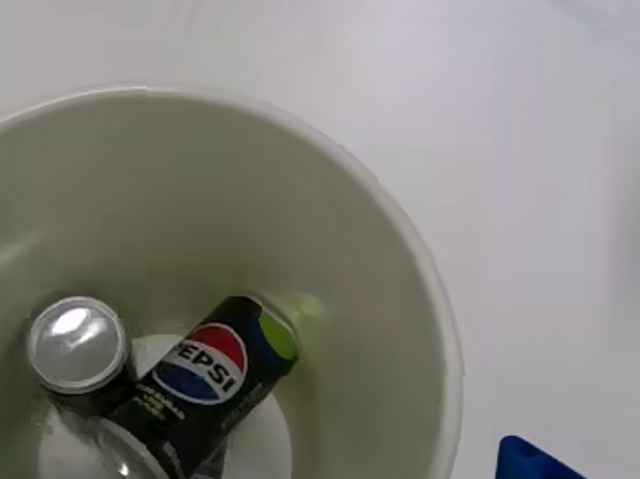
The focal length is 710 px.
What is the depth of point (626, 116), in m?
0.555
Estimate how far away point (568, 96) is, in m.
0.561
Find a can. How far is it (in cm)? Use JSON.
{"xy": [188, 402], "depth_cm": 34.0}
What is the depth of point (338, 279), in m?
0.299
